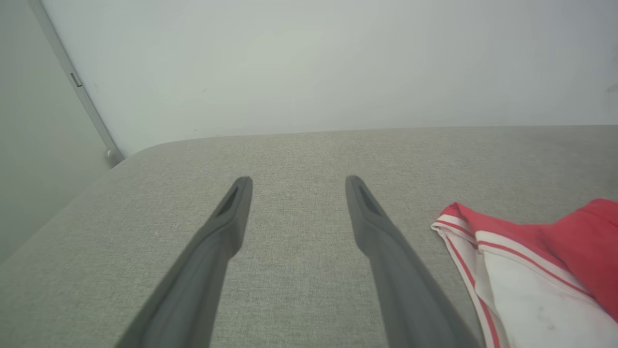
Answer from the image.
Relative to the camera, the spot at (554, 27) sits at a depth of 490 mm.
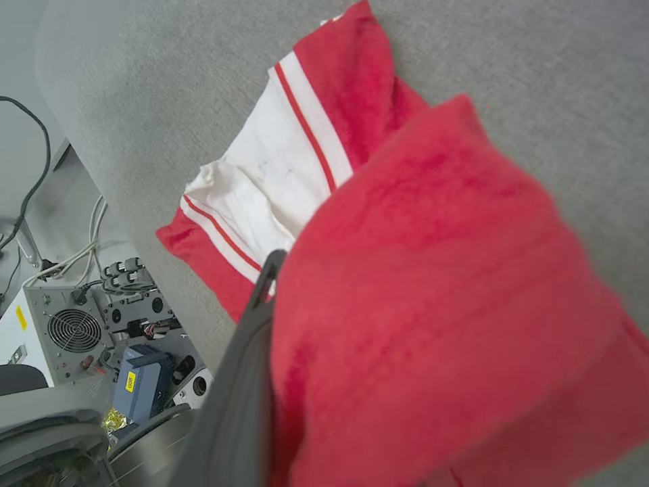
Relative to the camera, the spot at (591, 78) sits at a depth of 145 mm.
